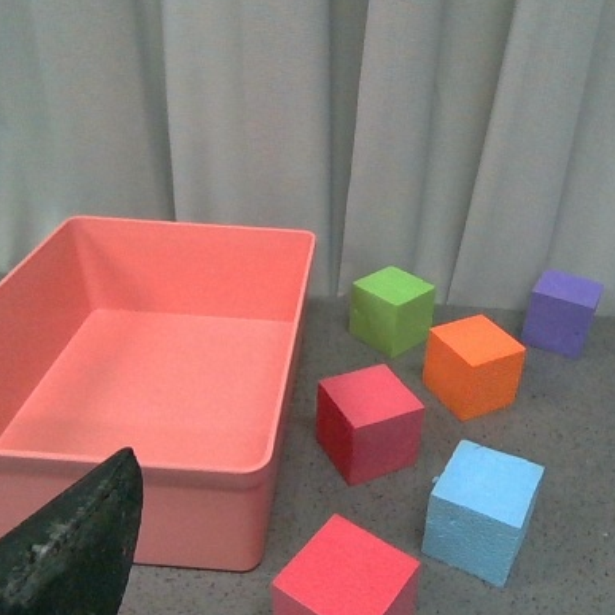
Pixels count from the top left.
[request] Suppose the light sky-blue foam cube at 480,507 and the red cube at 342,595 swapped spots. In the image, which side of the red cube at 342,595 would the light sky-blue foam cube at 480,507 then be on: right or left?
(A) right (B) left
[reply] B
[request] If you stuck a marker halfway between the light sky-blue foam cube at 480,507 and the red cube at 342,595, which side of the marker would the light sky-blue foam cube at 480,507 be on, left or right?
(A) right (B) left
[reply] A
